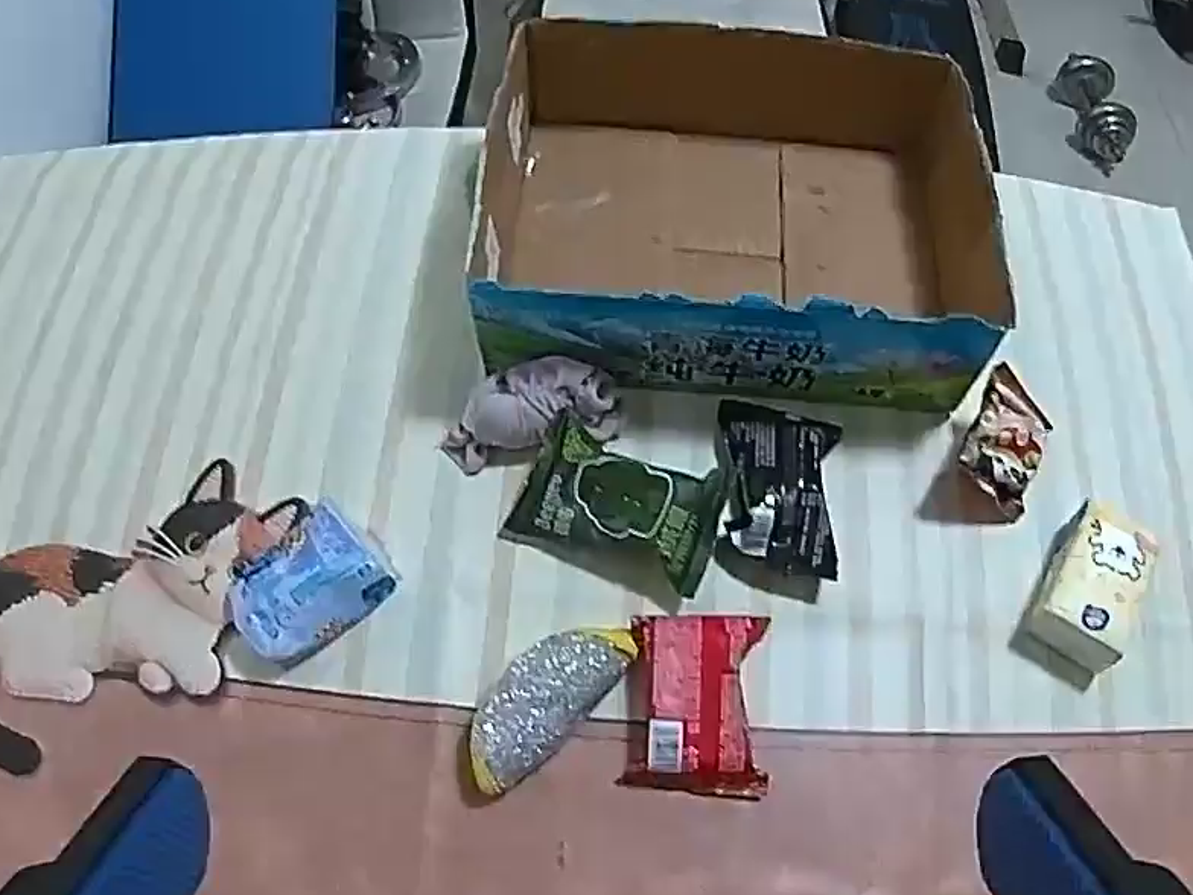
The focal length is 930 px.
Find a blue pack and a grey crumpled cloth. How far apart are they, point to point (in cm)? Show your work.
Blue pack: at (308, 582), depth: about 53.7 cm
Grey crumpled cloth: at (525, 407), depth: about 58.3 cm
Offset in the image plane: about 16.6 cm
Depth offset = 58.3 - 53.7 = 4.6 cm
Distance = sqrt(offset in the image plane^2 + depth offset^2) = sqrt(16.6^2 + 4.6^2) = 17.2 cm
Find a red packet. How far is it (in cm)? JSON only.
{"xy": [696, 703], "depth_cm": 52.0}
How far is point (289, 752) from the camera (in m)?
0.53
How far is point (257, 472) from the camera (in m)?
0.61
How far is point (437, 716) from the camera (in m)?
0.54
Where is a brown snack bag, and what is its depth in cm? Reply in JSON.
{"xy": [1005, 445], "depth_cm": 57.8}
